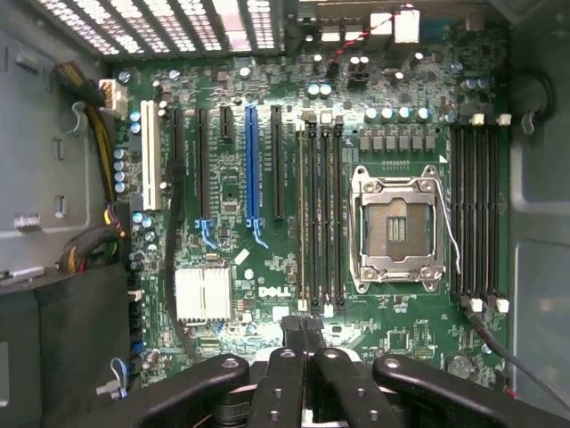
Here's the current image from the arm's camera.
the surface at 209,54 to the surface at 394,233 dist (cm) = 20.8
the CPU socket range from camera (cm) = 28.5
distance from camera to the motherboard at pixel 241,259 (cm) = 29.1
